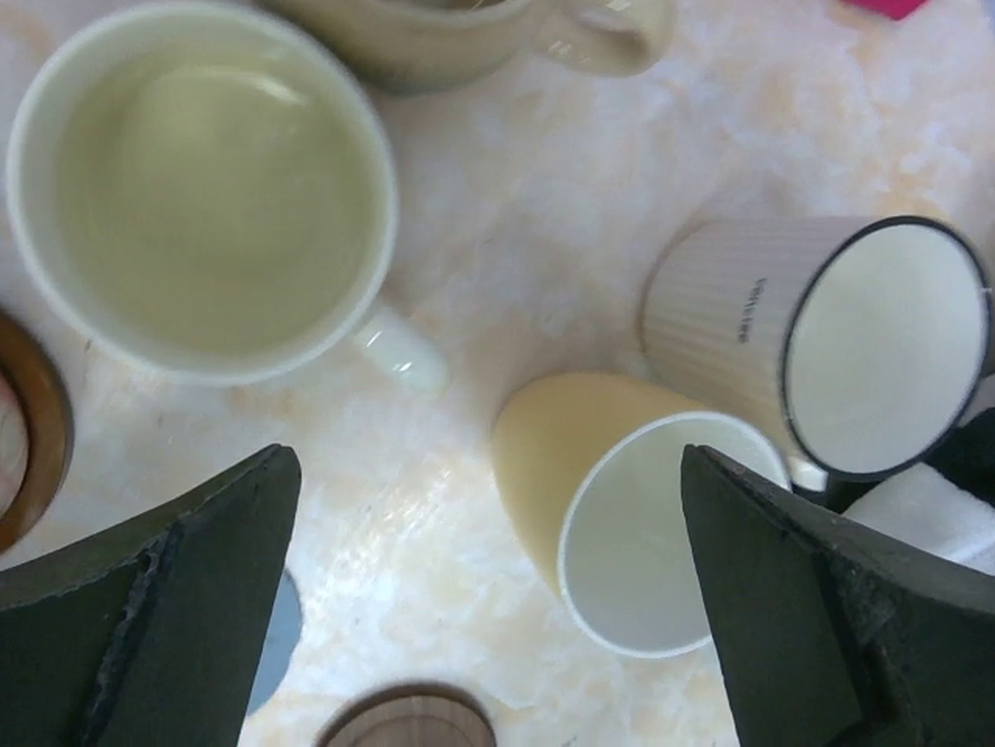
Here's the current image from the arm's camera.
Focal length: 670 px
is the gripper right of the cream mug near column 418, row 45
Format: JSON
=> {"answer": true}
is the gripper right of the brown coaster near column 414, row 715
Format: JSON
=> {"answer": true}
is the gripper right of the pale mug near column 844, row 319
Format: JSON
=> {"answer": false}
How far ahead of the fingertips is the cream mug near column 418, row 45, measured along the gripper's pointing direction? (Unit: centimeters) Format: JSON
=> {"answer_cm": 9.4}
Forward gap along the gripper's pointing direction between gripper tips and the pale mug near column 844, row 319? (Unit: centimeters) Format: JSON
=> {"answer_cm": 12.1}
